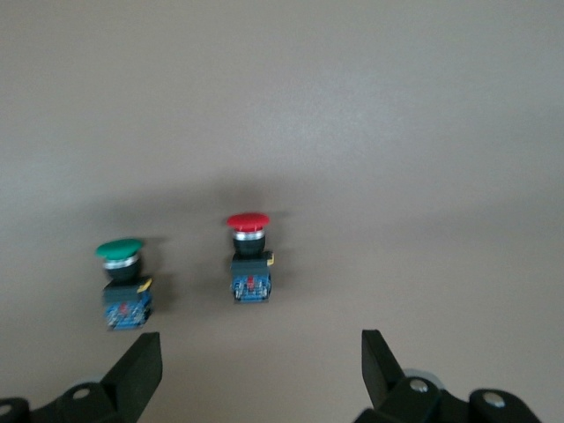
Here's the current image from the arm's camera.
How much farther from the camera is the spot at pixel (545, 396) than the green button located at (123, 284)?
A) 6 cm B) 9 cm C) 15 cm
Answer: A
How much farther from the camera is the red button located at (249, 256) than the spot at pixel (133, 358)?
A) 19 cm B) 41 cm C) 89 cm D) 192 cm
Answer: A
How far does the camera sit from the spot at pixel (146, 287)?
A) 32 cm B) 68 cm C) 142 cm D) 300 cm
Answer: A
